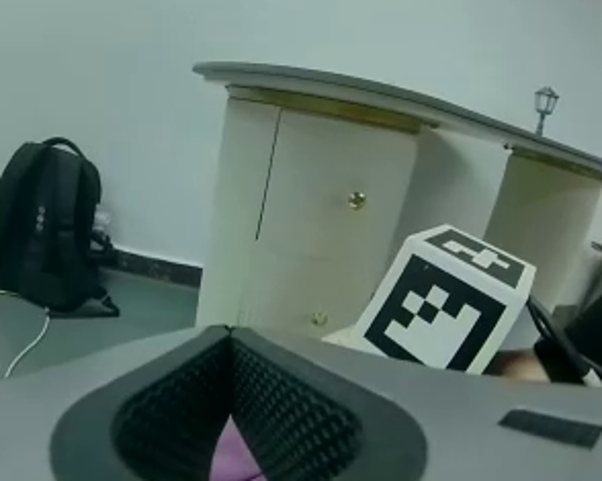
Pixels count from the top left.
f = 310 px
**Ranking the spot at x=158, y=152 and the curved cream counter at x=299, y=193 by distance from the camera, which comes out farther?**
The spot at x=158, y=152

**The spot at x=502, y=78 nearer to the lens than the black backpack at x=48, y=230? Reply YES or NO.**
NO

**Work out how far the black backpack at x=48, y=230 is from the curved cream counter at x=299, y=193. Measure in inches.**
30.9 inches

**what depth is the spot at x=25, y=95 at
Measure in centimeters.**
72.8 centimeters

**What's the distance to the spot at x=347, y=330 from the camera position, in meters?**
0.453 meters

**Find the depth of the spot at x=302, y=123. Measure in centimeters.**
43.2 centimeters

